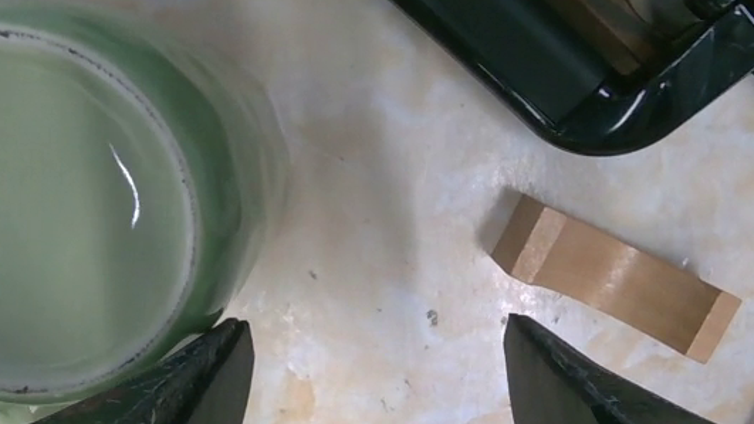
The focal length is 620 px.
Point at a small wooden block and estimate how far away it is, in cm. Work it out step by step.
Pixel: (554, 253)
Edge pixels: (600, 311), (631, 245)
Apparent span = √((631 − 600)² + (311 − 245)²) = 73 px
Real span ≈ 2.5 cm
Depth = focal length × real span / apparent span = 620 × 2.5 / 73 = 21.2 cm
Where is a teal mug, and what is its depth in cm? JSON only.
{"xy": [44, 155], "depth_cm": 11.0}
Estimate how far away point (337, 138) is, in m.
0.20
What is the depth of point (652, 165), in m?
0.21
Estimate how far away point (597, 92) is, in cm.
16.7
